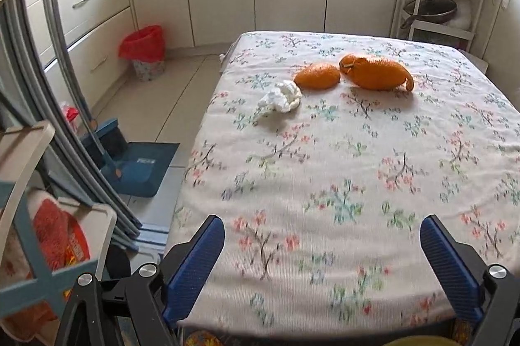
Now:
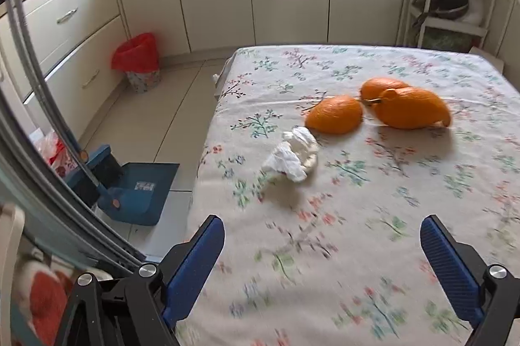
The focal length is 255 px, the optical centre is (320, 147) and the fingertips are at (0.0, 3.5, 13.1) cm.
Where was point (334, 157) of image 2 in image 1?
[314, 103]
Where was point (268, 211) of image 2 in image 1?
[260, 132]
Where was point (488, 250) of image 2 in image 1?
[440, 174]
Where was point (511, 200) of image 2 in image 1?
[464, 144]
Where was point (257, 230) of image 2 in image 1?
[250, 143]
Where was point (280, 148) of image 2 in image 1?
[272, 90]
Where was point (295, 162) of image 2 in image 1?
[283, 99]
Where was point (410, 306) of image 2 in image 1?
[367, 203]
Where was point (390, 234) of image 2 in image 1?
[353, 152]
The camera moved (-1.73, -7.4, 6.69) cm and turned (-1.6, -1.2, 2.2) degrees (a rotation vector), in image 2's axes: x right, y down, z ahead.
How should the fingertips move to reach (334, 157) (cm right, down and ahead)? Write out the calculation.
Match in image 1: (314, 103)
Lens distortion: small
With the camera's turn undone = (314, 103) rotated by (1.6, 1.2, -2.2) degrees = (317, 96)
Shift in y = 96 - 157 = -61 px
Pixels from centre = 96 - 147 = -51 px
Depth = (focal length * move down - pixels from centre * move ahead) / shift = (255 * (-7.4) - (-51) * 6.69) / (-61) = (-1887 - (-341.19)) / (-61) = -1545.81 / (-61) = 25.3 cm
Right of the camera = (x - centre x) * depth / focal length = (334 - 320) * 25.3 / 255 = 1.4 cm
Down from the camera = (y - centre y) * depth / focal length = (157 - 147) * 25.3 / 255 = 1.0 cm
Offset = (right, down, depth) - fingertips = (1.4, 1.0, 25.3) - (0.0, 3.5, 13.1) = (1.4, -2.5, 12.2) cm
Is that point where the fingertips would close? no
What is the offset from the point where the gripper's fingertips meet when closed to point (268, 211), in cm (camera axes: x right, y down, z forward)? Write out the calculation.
Match in image 1: (260, 132)
Lens distortion: small
With the camera's turn undone = (260, 132) rotated by (1.6, 1.2, -2.2) degrees = (265, 127)
Shift in y = 127 - 211 = -84 px
Pixels from centre = 127 - 147 = -20 px
Depth = (focal length * move down - pixels from centre * move ahead) / shift = (255 * (-7.4) - (-20) * 6.69) / (-84) = (-1887 - (-133.8)) / (-84) = -1753.2 / (-84) = 20.9 cm
Right of the camera ≈ -4.4 cm
Down from the camera ≈ 5.4 cm
Offset = (right, down, depth) - fingertips = (-4.4, 5.4, 20.9) - (0.0, 3.5, 13.1) = (-4.4, 1.9, 7.8) cm
Is that point where the fingertips would close? no
